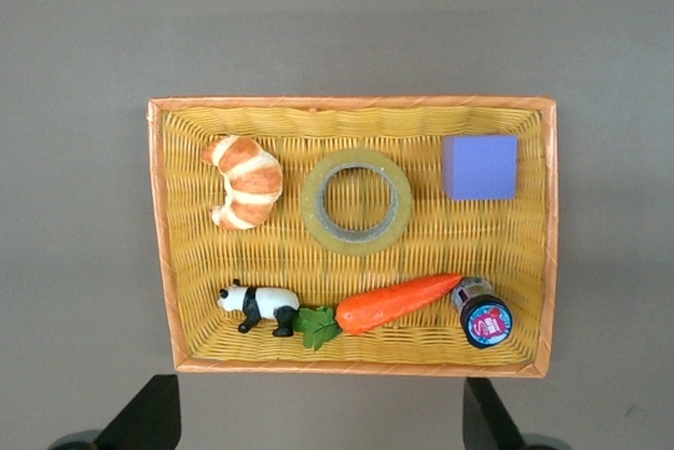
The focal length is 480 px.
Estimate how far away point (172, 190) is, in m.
0.499
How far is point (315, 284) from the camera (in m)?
0.554
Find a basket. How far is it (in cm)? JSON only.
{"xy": [501, 242], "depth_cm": 53.4}
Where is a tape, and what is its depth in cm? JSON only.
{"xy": [340, 239], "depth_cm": 49.5}
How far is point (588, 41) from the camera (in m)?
0.505
